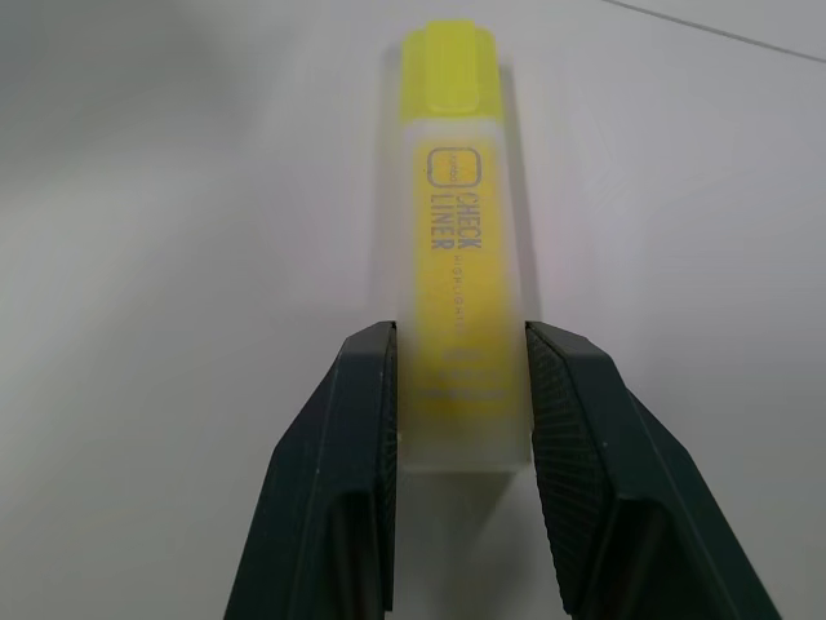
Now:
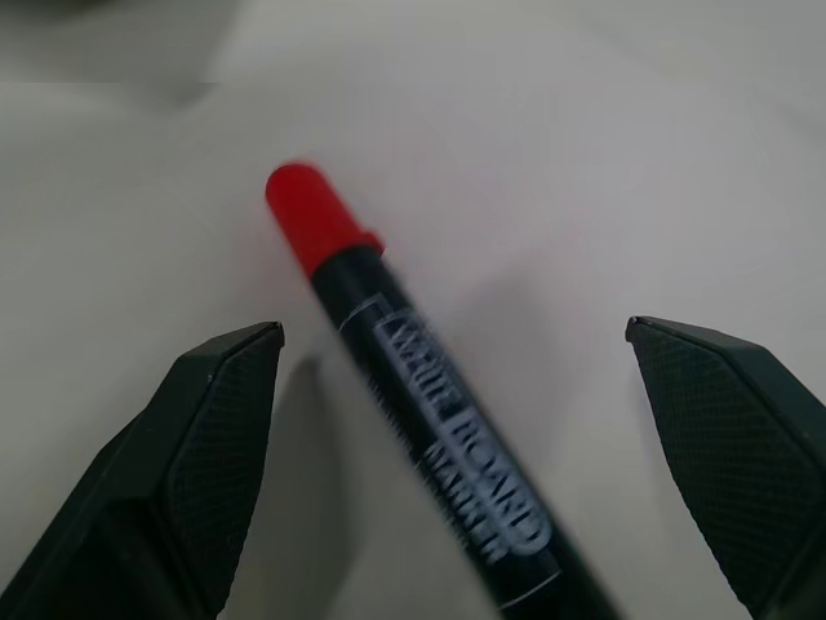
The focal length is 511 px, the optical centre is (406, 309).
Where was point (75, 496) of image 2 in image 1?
on the gripper
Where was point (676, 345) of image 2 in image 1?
on the gripper
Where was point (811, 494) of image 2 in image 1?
on the gripper
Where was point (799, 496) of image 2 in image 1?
on the gripper
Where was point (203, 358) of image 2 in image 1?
on the gripper
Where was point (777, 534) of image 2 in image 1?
on the gripper
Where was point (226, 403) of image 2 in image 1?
on the gripper
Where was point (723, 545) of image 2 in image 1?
on the gripper
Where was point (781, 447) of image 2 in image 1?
on the gripper
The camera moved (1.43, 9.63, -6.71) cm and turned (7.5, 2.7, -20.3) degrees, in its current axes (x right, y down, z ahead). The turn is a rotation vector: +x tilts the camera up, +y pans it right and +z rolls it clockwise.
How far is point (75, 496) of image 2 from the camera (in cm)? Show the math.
Same point in image 1: it moves with the camera, so can't triangulate
Depth by eye ≈ 5.7 cm
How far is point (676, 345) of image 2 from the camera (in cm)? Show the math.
Same point in image 1: it moves with the camera, so can't triangulate
Depth by eye ≈ 8.4 cm
